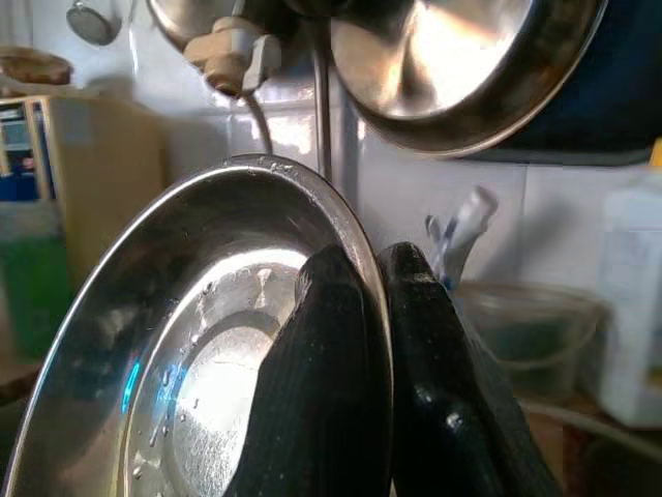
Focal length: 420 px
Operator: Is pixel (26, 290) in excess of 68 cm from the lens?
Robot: Nope.
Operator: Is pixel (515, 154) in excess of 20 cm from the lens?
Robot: Yep.
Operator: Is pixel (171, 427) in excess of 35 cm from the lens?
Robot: Nope.
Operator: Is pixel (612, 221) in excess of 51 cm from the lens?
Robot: Nope.
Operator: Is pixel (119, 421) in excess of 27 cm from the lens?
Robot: Nope.
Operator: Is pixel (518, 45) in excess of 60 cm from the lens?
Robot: Nope.
